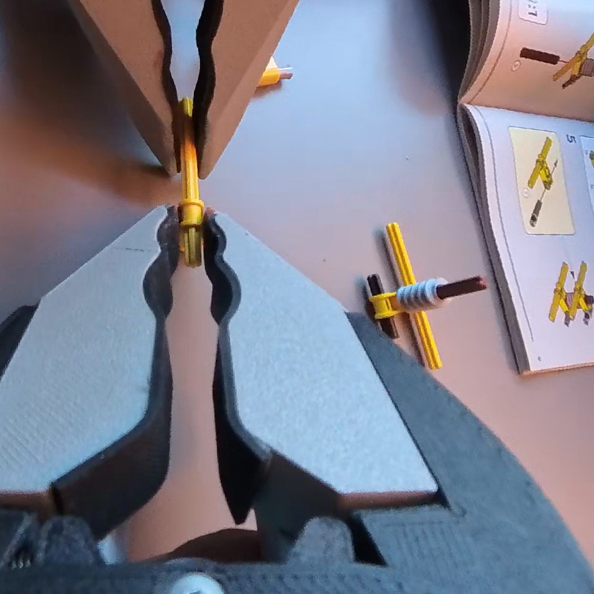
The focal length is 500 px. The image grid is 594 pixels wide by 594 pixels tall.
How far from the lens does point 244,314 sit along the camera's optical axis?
0.10 m

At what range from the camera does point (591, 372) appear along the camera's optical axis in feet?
0.83

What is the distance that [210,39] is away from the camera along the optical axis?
12.2 centimetres

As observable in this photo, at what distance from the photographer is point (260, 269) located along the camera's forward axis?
10.8 cm

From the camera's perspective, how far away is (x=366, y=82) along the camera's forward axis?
0.22 m

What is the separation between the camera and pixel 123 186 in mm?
149

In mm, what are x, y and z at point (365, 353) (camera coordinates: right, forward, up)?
(10, 91, -9)

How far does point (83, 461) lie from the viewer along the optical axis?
6.4 centimetres

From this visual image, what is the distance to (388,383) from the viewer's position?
86 mm

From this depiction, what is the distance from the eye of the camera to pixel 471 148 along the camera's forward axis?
0.24 metres

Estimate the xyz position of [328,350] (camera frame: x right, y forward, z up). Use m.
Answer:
(0.004, 0.090, -0.009)
